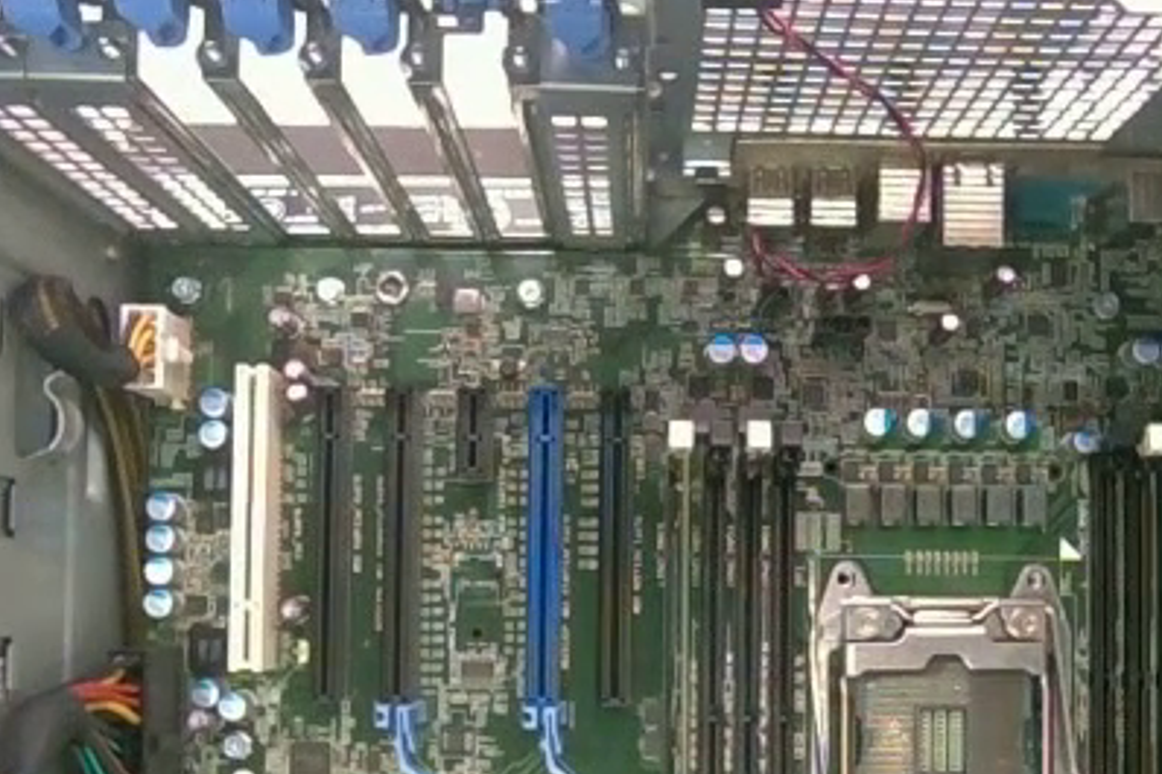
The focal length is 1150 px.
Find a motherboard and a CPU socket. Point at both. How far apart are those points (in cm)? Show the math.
Motherboard: at (632, 606), depth ≈ 33.5 cm
CPU socket: at (944, 746), depth ≈ 33.4 cm
Gap across the image ≈ 9.9 cm
Depth gap = 33.5 − 33.4 = 0.1 cm
Total distance = √(gap across the image² + depth gap²) = √(9.9² + 0.1²) = 9.9 cm
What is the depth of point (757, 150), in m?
0.309
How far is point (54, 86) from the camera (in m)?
0.231
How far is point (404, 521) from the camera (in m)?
0.330
